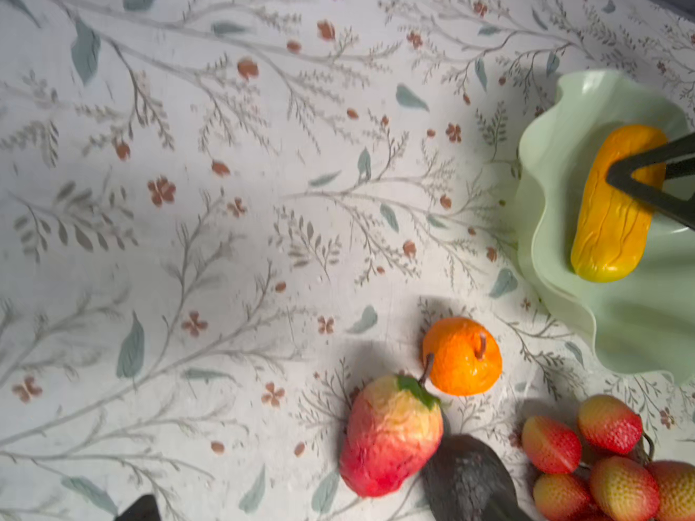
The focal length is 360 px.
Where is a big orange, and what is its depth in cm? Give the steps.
Pixel: (459, 342)
Endpoints: (433, 361), (499, 348)
Size in pixels = sqrt((499 - 433)^2 + (361 - 348)^2) = 67 px
Physical size ≈ 4.3 cm
Distance from the camera = focal length * physical size / size in pixels = 360 * 4.3 / 67 = 23.1 cm
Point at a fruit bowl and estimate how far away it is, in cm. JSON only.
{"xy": [652, 320], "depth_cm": 29.2}
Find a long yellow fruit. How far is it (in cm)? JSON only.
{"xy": [613, 223], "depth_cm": 28.0}
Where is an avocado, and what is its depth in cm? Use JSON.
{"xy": [465, 474], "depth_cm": 20.3}
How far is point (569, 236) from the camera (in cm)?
30.9
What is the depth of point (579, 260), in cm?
29.2
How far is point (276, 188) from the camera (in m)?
0.242
